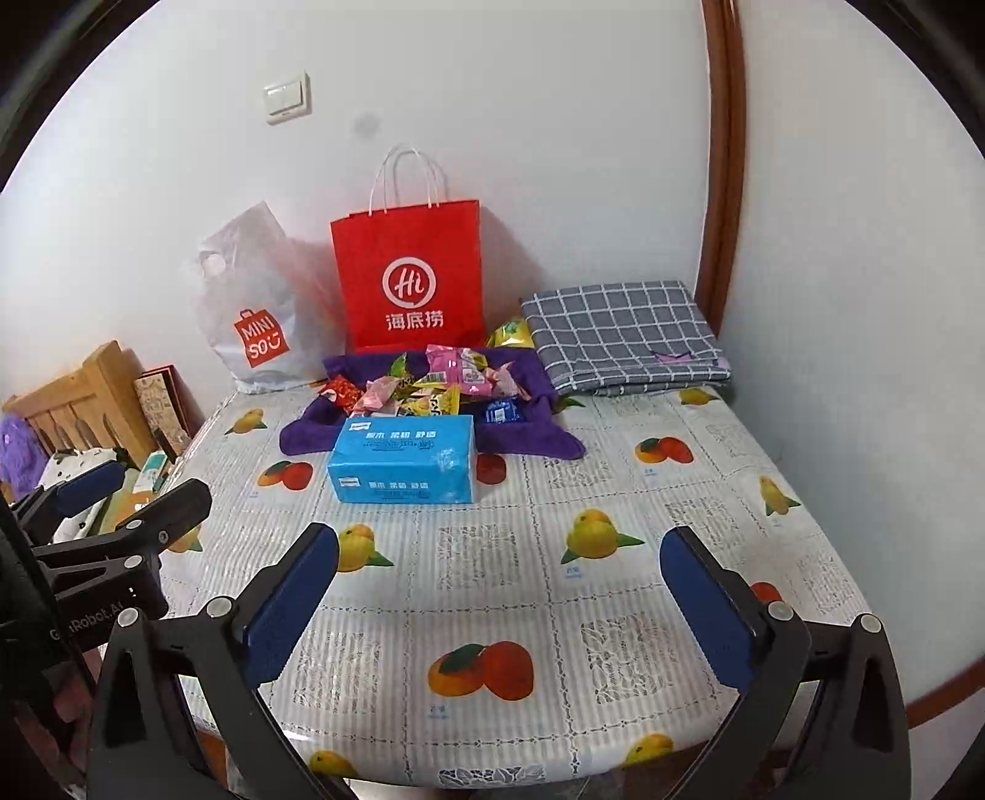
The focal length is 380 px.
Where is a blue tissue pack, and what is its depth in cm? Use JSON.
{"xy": [385, 460], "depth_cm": 37.3}
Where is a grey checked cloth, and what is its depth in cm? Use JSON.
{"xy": [600, 337], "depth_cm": 62.1}
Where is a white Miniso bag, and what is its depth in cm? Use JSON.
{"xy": [271, 334], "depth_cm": 53.9}
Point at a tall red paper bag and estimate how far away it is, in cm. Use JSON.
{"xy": [408, 262], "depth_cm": 53.2}
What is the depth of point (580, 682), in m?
0.242
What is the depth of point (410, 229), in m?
0.503
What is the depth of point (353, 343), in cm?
61.4
